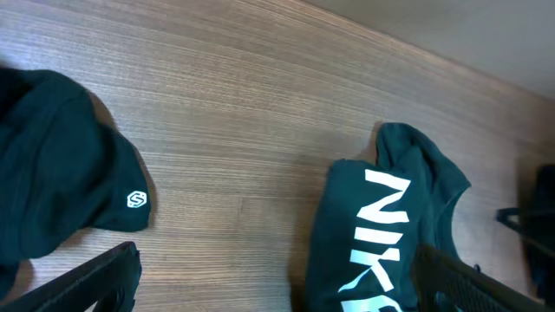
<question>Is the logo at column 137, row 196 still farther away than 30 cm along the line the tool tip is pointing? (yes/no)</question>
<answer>no</answer>
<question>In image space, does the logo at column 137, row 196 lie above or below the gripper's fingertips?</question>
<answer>above</answer>
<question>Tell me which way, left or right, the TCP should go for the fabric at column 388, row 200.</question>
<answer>right</answer>
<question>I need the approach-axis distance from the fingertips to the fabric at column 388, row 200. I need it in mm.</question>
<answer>roughly 219 mm</answer>
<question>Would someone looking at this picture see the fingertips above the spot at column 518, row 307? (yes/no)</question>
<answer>yes</answer>
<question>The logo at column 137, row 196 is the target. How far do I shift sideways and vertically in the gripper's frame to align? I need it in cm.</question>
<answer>left 14.0 cm and down 8.7 cm</answer>
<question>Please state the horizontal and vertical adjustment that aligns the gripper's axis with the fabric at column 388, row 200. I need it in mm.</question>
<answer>right 137 mm and down 130 mm</answer>
